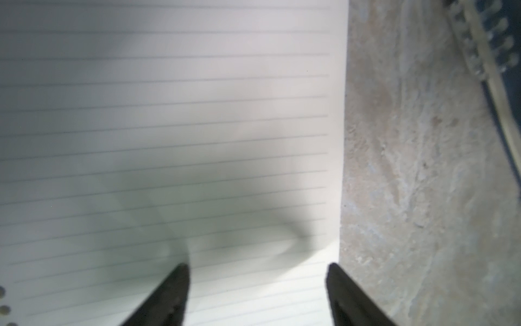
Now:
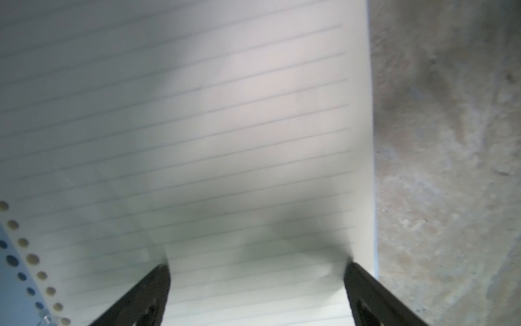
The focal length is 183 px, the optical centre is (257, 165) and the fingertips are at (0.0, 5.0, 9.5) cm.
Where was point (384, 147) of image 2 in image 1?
[349, 203]
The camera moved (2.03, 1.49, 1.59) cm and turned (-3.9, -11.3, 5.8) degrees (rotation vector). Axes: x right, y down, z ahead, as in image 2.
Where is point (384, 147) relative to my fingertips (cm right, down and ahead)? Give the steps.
Same point in image 1: (349, 203)
Lens distortion: small, but non-square pixels can throw off triangulation
Depth by eye ≈ 8.3 cm
Right of the camera = (x - centre x) × depth / focal length = (384 - 257) × 8.3 / 183 = 5.8 cm
Down from the camera = (y - centre y) × depth / focal length = (147 - 165) × 8.3 / 183 = -0.8 cm
Offset = (right, down, depth) - fingertips = (5.8, -0.8, 8.3) - (0.0, 5.0, 9.5) = (5.8, -5.8, -1.2) cm
Would closing now pinch that exact spot? no
